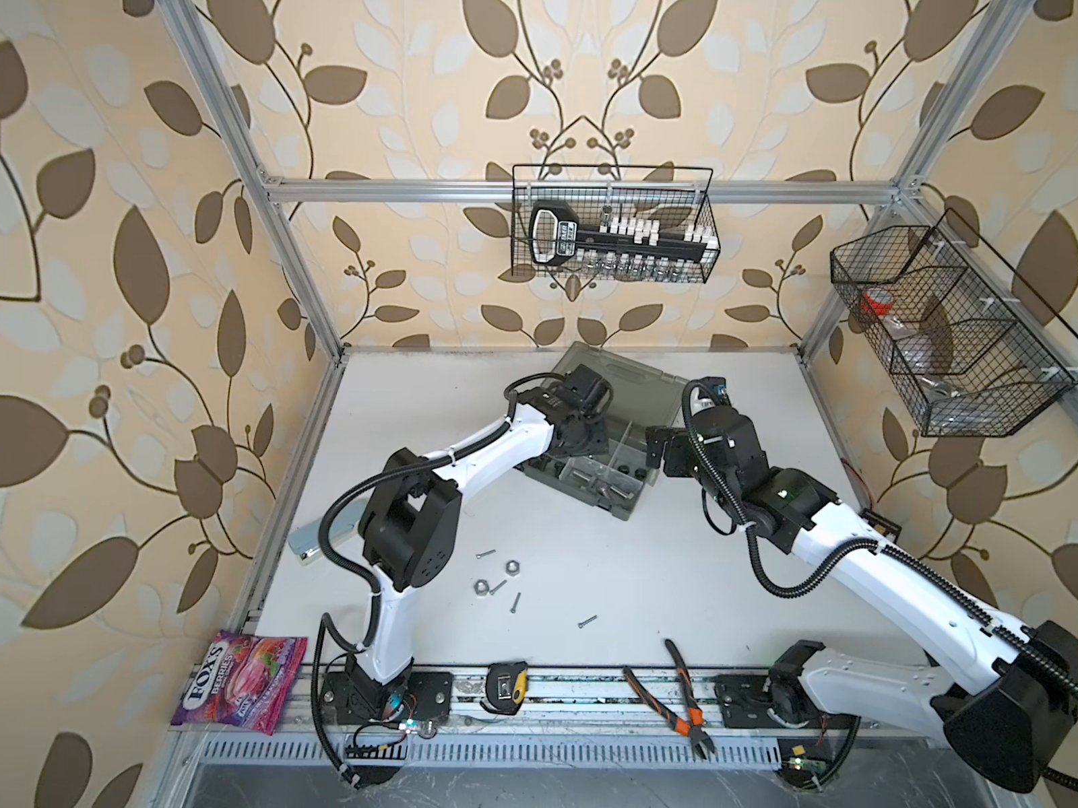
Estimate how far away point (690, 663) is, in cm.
78.4
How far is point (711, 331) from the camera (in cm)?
122.1
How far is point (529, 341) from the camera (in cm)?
124.9
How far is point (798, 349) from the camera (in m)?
1.25
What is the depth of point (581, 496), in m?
0.95
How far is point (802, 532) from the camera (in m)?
0.51
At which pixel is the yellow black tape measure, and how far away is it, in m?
(510, 679), 0.744 m
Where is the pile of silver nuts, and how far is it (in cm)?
(512, 567), 88.6 cm
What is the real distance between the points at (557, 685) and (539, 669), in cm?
3.6
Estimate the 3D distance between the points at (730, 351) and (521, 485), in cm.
63.6
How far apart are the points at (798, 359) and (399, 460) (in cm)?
106.6
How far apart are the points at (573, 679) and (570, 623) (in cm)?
8.3
